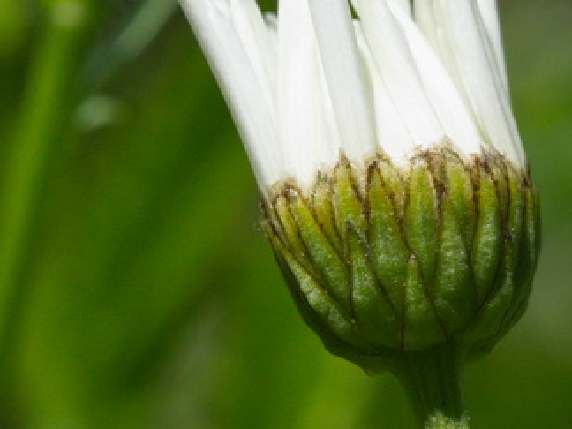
Input: Depth to pixel x=382, y=34, please. Measure in cm.
Output: 14.5 cm
Input: Let me know the depth of the unopened daisy flower seen at x=380, y=143. Measure in cm.
Output: 14.5 cm
Input: Let me check the distance from the unopened daisy flower seen at x=380, y=143 to the white petal seen at x=332, y=32. Measure in cm.
Output: 0.6 cm
Input: Estimate the camera's range to the white petal seen at x=332, y=32. Measure in cm.
Output: 14.3 cm
Input: The green involucre seen at x=408, y=253 — depth in cm?
Output: 14.3 cm
